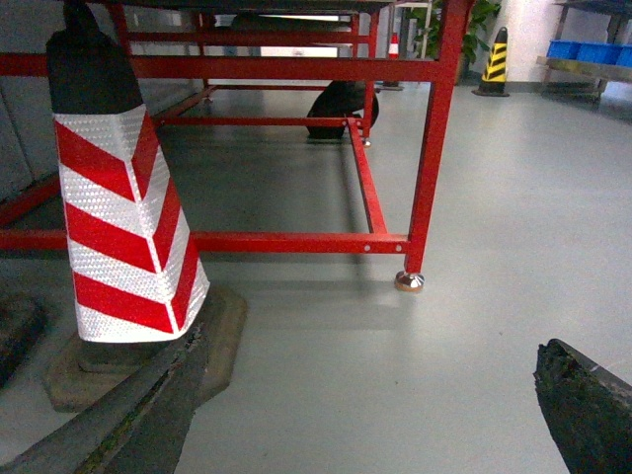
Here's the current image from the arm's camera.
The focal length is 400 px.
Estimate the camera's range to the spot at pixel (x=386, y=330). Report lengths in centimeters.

93.5

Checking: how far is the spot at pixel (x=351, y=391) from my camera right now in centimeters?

78.4

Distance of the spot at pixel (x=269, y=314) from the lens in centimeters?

98.3

